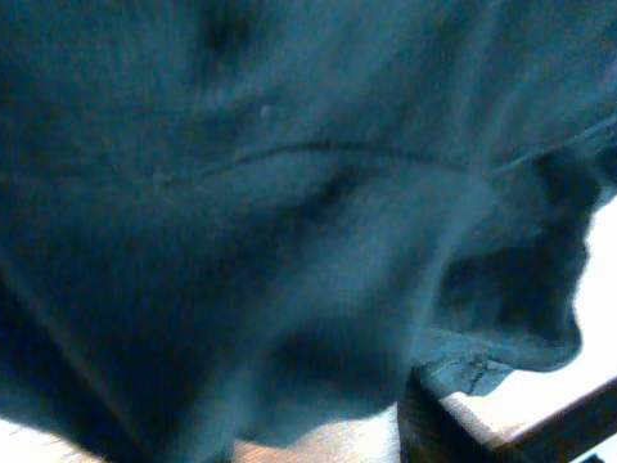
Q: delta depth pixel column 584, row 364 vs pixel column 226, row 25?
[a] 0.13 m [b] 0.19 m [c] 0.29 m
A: [a] 0.13 m
